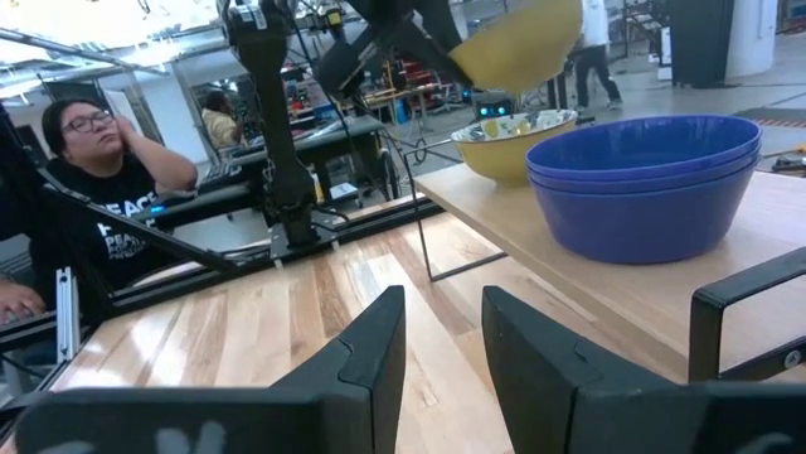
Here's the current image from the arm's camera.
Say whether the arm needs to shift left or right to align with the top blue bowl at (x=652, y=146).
With the gripper as reference, the top blue bowl at (x=652, y=146) sits to the right.
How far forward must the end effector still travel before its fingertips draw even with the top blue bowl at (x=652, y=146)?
The fingertips would draw even with the top blue bowl at (x=652, y=146) after a forward move of 0.182 metres.
